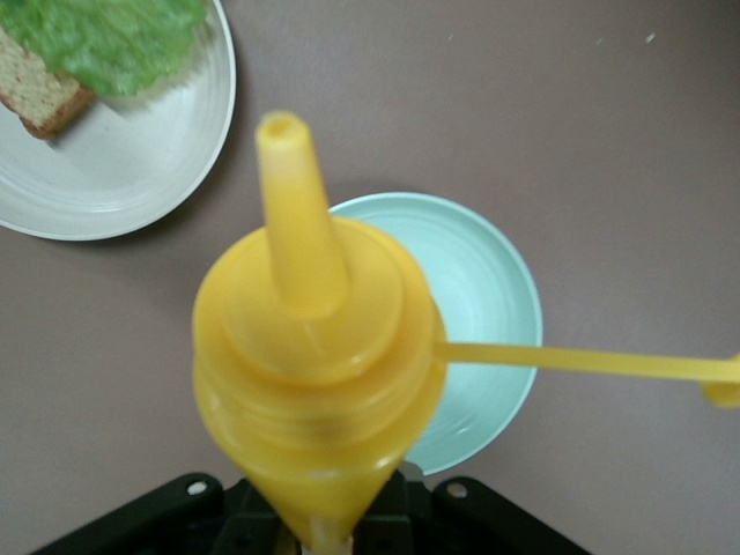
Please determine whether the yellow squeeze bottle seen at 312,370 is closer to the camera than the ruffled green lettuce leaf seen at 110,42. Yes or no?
Yes.

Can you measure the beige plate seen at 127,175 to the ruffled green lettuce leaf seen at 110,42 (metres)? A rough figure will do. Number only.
0.08

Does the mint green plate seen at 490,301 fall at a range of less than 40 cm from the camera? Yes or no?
Yes.

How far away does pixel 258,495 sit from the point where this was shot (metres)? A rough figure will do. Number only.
0.11

